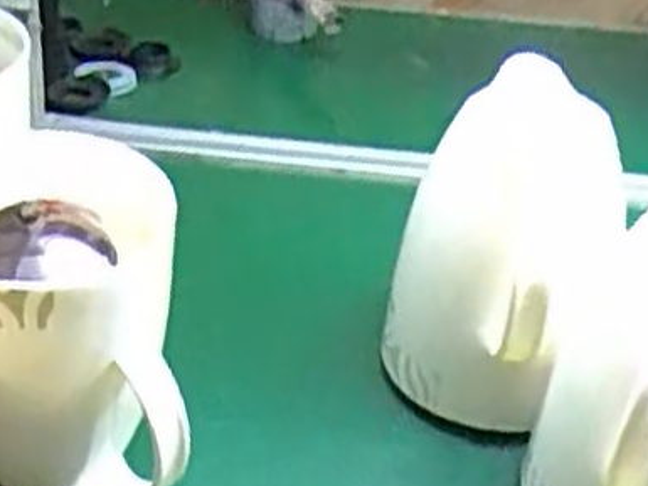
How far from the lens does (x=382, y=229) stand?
0.863m

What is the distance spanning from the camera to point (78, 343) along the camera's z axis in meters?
0.622

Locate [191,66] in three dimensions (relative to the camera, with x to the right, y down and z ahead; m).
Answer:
(-0.113, -0.151, 1.064)

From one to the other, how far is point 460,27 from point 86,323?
25.95 inches

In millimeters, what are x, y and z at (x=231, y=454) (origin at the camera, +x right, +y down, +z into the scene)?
(-56, 129, 759)

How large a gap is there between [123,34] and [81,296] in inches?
19.06

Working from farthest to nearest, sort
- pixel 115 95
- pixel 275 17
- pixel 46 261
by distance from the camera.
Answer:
pixel 275 17 → pixel 115 95 → pixel 46 261

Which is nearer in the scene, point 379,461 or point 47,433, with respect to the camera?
point 47,433

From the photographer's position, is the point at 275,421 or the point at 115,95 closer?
the point at 275,421

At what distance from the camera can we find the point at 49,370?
64.1 centimetres

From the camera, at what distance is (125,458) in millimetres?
730

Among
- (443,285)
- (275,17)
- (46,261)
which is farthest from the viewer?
(275,17)

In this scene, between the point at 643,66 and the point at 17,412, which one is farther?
the point at 643,66

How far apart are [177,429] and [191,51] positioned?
0.451 m

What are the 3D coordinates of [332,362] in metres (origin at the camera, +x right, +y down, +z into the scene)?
(0.005, 0.078, 0.819)

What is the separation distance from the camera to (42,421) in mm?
674

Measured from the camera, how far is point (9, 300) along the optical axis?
0.595 meters

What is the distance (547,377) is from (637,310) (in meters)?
0.074

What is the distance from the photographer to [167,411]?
682 mm

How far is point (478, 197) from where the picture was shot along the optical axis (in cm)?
71.2

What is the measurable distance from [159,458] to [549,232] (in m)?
0.249

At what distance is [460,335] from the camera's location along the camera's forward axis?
0.761 meters

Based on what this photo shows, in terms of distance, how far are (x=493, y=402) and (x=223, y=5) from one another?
483 millimetres
